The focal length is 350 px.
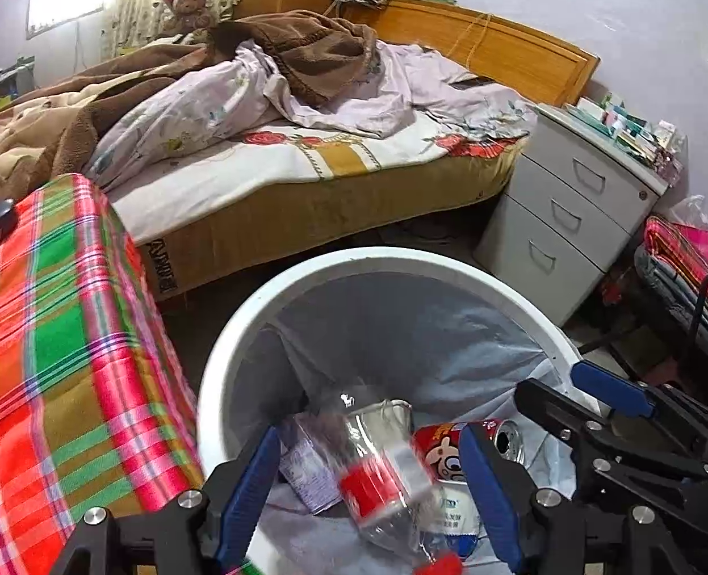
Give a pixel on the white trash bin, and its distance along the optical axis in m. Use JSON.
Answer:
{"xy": [239, 349], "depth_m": 0.177}

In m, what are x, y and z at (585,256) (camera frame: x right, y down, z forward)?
(0.612, -0.103, 0.783)

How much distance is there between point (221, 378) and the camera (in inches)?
6.27

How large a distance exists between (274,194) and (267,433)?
0.501 meters

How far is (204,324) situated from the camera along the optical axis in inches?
24.35

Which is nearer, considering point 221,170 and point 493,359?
point 493,359

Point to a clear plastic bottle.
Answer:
(381, 480)

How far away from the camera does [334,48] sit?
2.579 feet

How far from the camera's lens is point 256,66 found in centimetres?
65.6

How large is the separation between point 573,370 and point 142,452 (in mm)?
241

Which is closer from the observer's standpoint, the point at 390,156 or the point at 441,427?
the point at 441,427

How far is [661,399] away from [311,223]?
0.585m

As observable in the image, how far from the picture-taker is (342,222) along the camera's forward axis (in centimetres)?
67.5

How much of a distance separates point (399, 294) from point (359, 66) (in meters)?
0.820

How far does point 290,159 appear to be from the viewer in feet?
1.909

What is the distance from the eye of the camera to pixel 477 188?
857 mm

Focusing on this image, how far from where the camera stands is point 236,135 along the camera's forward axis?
2.122 feet

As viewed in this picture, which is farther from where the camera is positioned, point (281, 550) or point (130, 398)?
point (130, 398)

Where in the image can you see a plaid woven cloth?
[52,366]

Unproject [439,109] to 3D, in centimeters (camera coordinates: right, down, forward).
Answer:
(24.0, -53.7, 92.0)
